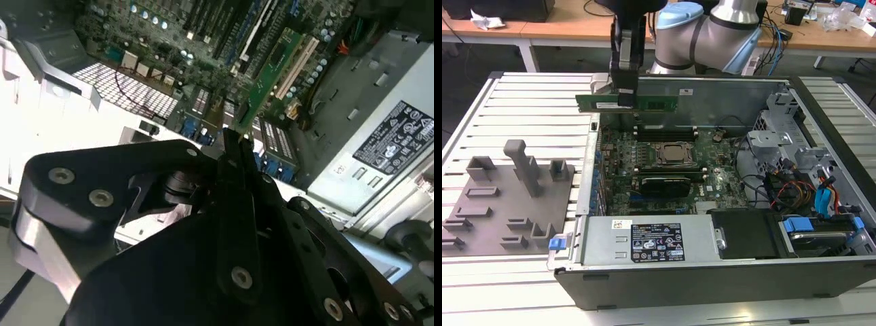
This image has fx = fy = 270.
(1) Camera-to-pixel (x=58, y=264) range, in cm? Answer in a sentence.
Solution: From the lens, pixel (x=58, y=264) is about 7.0 centimetres away.
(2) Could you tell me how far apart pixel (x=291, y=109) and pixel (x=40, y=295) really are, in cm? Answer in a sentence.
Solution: In the real scene, pixel (x=291, y=109) and pixel (x=40, y=295) are separated by 201.7 centimetres, point to point.
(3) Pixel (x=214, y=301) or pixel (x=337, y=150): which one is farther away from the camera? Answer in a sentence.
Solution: Seen from the camera, of pixel (x=214, y=301) and pixel (x=337, y=150) the further one is pixel (x=337, y=150).
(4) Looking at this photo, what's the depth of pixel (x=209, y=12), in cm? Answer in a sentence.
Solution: The distance from the camera to pixel (x=209, y=12) is 33.3 centimetres.
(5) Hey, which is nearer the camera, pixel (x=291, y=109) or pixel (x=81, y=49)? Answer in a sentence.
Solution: In the comparison between pixel (x=291, y=109) and pixel (x=81, y=49), the closer to the camera is pixel (x=81, y=49).
